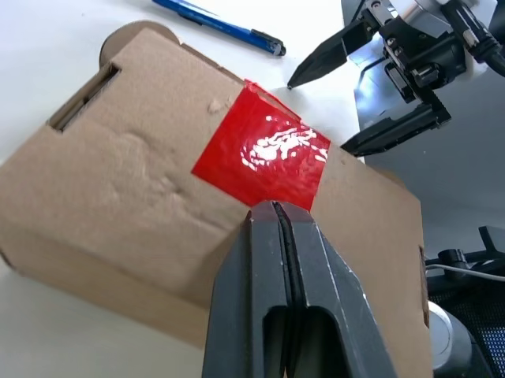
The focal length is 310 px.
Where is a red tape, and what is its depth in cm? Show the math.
Position in the image: (265, 151)
Edges: (220, 126), (318, 185)
Apparent size = √((318 − 220)² + (185 − 126)²) = 114 px
Actual size ≈ 4.5 cm
Distance = focal length × actual size / apparent size = 310 × 4.5 / 114 = 12.2 cm
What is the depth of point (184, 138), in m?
0.11
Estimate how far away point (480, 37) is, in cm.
19.0
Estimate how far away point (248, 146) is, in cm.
11.8
